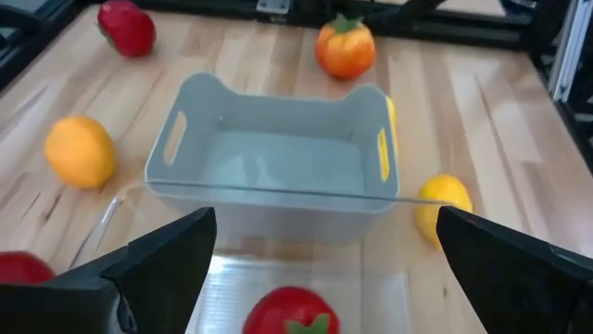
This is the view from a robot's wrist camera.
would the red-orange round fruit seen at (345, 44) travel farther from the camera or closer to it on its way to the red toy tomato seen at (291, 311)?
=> closer
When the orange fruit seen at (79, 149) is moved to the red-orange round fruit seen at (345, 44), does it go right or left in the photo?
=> right
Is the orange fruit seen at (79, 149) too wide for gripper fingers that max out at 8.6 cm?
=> No
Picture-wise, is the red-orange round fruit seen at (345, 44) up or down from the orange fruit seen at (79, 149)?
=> up
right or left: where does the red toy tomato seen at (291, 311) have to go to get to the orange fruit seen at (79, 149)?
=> left
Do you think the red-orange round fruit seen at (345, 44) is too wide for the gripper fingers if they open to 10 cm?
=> No
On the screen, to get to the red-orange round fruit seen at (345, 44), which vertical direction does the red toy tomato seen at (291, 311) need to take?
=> up
